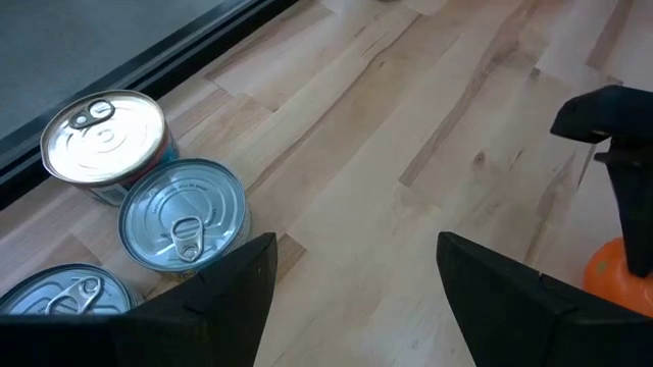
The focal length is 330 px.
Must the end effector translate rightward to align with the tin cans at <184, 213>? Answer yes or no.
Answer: No
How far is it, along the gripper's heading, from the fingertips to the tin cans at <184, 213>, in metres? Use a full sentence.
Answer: The remaining forward travel before the fingers are even with the tin cans at <184, 213> is 0.111 m.
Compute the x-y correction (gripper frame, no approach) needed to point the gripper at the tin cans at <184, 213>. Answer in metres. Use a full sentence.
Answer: To center the tin cans at <184, 213> on the tool axis, the gripper moves 0.111 m left and 0.040 m down.
